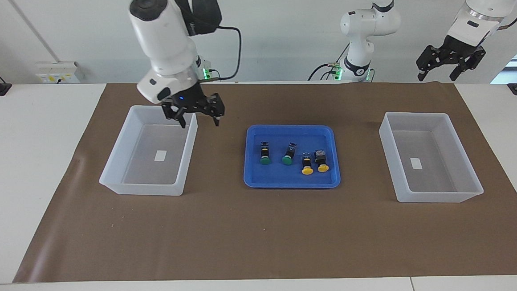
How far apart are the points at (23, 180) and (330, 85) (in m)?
1.22
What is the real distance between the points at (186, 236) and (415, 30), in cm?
180.7
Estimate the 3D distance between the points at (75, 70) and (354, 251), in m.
2.08
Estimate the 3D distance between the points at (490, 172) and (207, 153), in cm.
104.7
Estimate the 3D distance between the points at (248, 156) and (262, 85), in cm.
39.4
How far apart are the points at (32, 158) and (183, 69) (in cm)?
84.5
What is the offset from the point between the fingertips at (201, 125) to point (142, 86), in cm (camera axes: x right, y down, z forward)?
-7.5, -7.3, -18.1
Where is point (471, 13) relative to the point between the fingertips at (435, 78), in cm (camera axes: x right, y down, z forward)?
-3.4, -9.8, -18.3
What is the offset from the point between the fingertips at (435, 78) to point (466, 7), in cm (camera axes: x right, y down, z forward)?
-3.8, -11.6, -17.2
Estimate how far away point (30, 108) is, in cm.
113.1
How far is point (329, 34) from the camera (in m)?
1.77
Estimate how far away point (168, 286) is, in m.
0.77
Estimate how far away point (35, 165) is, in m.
0.97
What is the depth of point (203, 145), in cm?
104.2
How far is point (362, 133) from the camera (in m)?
1.09
